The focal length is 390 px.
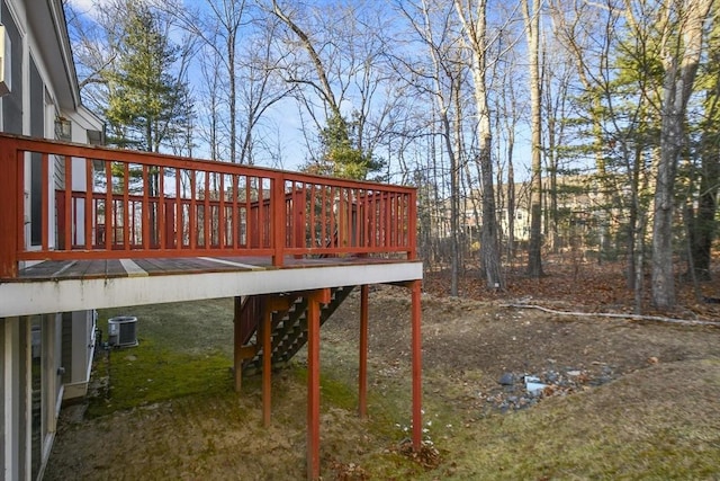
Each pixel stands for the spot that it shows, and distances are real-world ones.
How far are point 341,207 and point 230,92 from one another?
17.1 m

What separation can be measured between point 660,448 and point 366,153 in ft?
34.6

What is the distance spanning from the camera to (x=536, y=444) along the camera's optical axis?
3.97m

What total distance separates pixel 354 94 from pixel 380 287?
26.7 feet

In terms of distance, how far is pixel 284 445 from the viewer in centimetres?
446

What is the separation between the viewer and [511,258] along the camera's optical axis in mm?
14938

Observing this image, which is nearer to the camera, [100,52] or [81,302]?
[81,302]

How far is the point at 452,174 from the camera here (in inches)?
463

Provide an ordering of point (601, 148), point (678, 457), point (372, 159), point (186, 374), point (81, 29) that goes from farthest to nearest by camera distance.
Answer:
point (81, 29), point (372, 159), point (601, 148), point (186, 374), point (678, 457)

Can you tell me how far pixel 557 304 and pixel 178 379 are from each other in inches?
312

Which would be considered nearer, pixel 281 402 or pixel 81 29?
pixel 281 402

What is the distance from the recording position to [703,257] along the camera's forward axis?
32.8 ft

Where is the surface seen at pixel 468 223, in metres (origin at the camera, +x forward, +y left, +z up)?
(20.44, -5.63, 0.88)

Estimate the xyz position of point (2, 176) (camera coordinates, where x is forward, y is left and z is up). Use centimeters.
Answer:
(214, 194, 35)

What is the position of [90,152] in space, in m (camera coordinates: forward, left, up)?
(2.44, 1.67, 0.54)

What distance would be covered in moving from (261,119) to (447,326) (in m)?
14.9

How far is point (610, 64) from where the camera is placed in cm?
944

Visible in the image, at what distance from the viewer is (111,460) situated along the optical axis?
407 cm

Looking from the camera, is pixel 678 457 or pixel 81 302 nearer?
pixel 81 302

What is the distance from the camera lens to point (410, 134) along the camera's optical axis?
1405cm

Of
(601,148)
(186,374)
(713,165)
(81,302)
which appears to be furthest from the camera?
(601,148)

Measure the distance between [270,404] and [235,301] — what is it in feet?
5.34

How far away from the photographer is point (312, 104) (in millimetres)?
17016
